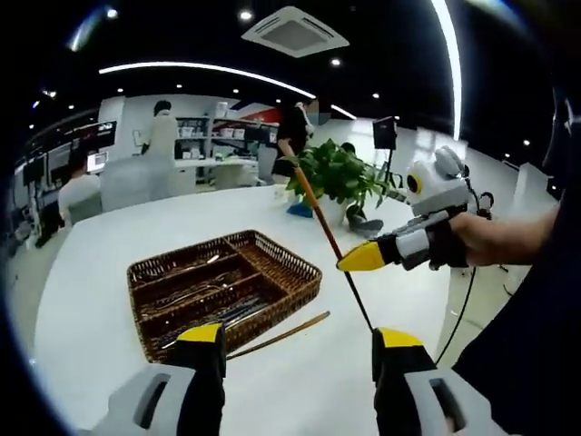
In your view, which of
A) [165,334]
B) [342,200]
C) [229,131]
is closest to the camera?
[165,334]

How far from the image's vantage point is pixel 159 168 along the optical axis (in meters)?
1.549

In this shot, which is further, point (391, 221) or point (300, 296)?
point (391, 221)

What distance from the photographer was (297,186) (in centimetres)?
68.1

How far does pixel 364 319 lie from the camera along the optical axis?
1.099 feet

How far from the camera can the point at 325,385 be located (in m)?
0.207

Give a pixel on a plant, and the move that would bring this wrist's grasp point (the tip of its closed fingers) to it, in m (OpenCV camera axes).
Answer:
[340, 176], offset (0.134, -0.237, 0.480)

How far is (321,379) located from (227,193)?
0.975 m

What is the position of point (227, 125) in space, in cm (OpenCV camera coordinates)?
(-148.9, -217.7, 324.2)

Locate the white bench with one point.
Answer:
(109, 254)

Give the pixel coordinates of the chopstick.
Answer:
[320,218]

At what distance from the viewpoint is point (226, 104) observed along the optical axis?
2.980 metres

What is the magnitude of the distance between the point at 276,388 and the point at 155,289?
0.275 meters

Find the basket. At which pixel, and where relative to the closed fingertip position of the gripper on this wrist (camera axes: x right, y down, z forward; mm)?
[295,272], offset (-10, 40, 310)

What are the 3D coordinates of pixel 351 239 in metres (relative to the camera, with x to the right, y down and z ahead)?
(0.180, 0.021, 0.665)

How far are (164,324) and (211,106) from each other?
4378mm

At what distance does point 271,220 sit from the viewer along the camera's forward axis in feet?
2.383

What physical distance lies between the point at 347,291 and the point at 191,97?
4.489m

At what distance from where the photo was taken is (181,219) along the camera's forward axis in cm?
61.7

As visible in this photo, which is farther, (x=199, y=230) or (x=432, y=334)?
(x=199, y=230)

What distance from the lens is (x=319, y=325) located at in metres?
0.314
